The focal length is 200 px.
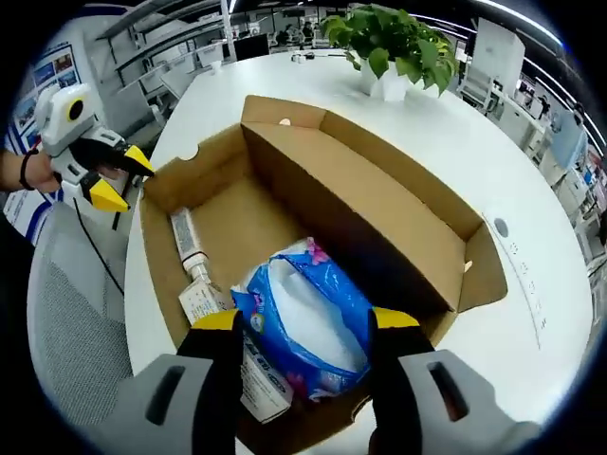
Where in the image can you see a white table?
(530, 199)

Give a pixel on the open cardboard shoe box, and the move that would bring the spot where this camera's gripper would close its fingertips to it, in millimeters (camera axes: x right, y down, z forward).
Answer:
[379, 204], offset (54, -73, 35)

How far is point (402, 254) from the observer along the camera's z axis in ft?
0.386

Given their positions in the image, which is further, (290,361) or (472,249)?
(472,249)

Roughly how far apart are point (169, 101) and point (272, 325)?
2829 millimetres

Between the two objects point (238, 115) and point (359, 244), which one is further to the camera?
point (238, 115)

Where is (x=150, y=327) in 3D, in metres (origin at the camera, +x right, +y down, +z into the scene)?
(-0.192, 0.129, 0.169)

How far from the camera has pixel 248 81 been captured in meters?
0.613

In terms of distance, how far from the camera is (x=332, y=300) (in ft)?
0.449

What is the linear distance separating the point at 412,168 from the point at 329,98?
35.3 centimetres

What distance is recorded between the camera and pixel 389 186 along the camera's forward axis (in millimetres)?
217

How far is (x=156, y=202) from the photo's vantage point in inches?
8.02

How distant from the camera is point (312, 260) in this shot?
0.166 m

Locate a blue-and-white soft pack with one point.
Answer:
[309, 322]

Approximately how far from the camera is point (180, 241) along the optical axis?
20.0 cm

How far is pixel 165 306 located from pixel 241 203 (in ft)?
0.563

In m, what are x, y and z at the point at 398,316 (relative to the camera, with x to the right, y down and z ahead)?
(0.048, 0.046, 0.085)

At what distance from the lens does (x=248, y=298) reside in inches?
5.95

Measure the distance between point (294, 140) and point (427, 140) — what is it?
12.02 inches

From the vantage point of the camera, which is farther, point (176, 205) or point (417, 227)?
point (176, 205)
